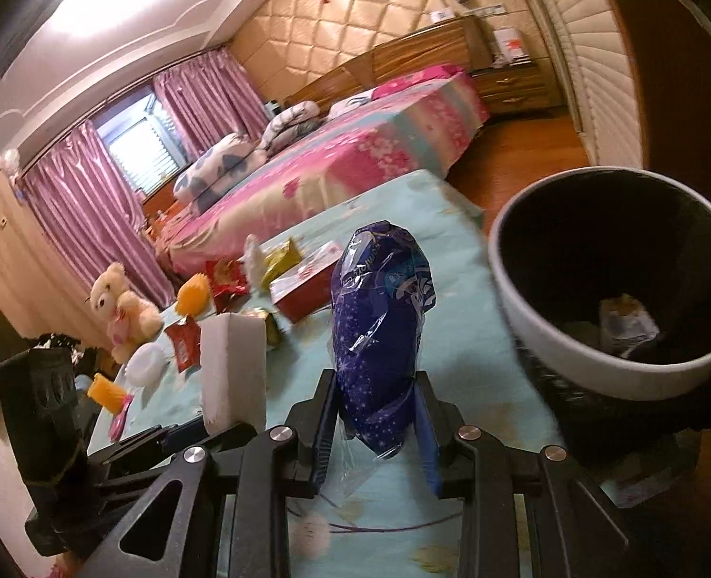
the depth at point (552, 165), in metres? 1.060
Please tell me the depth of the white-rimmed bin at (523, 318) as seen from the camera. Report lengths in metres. 0.126
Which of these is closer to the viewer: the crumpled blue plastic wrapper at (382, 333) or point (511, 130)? crumpled blue plastic wrapper at (382, 333)
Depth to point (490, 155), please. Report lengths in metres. 1.369
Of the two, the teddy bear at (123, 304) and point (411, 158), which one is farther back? point (411, 158)
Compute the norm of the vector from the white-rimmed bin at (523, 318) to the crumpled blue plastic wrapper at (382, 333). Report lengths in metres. 0.072
